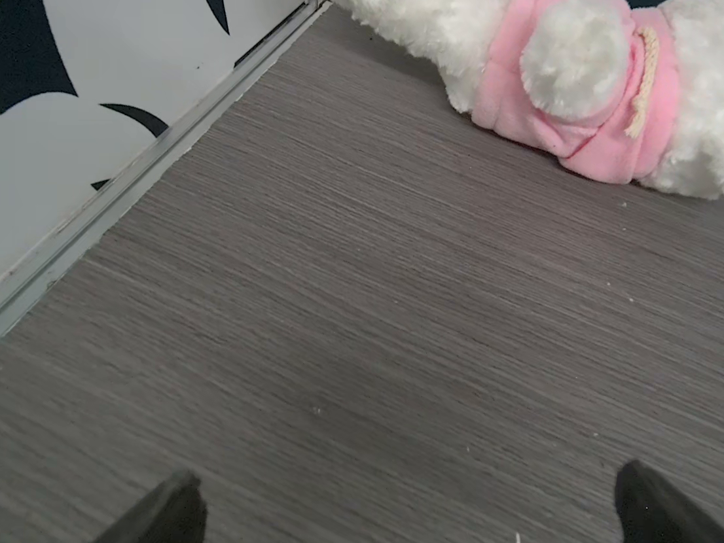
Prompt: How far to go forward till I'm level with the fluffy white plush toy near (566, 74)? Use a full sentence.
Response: Along where the gripper points, the separation between its tips and the fluffy white plush toy near (566, 74) is 19.8 cm.

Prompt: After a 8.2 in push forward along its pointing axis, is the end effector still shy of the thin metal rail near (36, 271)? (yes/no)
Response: no

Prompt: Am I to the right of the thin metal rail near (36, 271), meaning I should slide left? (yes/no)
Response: yes

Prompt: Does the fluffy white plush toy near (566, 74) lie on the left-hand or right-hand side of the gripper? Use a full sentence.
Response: The side of the gripper that the fluffy white plush toy near (566, 74) is on is the right.

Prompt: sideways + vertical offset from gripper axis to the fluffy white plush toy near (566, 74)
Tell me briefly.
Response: Go 9.3 cm right and 6.0 cm up.

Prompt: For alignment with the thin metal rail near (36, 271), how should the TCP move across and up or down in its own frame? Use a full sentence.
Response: It's 21.1 cm left and 3.7 cm down in the gripper's frame.

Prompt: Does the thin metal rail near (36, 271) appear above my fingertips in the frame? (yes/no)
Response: Yes.

